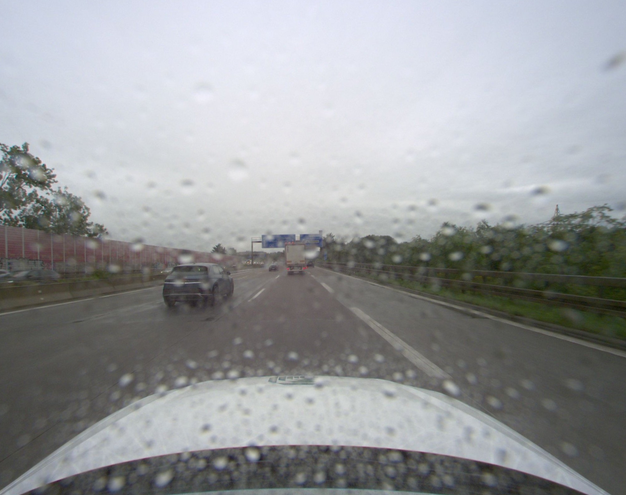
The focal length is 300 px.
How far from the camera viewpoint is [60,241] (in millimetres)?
37399

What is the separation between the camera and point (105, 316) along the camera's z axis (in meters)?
8.46

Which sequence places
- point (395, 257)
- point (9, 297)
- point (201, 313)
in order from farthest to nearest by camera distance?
point (395, 257)
point (9, 297)
point (201, 313)

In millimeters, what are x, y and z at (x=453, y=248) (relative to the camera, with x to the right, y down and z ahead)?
(9531, 118, 21715)

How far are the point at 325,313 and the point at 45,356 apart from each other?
21.4ft

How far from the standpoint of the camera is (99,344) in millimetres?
5519

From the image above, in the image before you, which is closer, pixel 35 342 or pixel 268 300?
pixel 35 342

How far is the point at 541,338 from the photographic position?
615 cm

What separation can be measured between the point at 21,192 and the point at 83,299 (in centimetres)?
3998

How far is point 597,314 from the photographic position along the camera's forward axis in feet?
23.5

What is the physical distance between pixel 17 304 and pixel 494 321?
1609 cm

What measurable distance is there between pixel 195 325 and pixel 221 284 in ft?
15.4

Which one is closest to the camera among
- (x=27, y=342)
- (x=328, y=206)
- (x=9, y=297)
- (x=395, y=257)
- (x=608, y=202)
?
(x=27, y=342)

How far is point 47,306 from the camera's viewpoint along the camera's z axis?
11.1 meters

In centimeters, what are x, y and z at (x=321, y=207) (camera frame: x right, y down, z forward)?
(181, -1026, 8043)

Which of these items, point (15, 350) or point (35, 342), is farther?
point (35, 342)

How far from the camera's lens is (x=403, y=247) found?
101 feet

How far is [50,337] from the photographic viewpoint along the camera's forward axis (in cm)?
605

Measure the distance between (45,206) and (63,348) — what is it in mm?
45880

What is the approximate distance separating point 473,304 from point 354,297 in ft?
15.2

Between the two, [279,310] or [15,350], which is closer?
[15,350]

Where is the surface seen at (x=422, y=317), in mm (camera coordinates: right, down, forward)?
(2957, 1885, 8460)

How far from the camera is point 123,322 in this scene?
7835mm
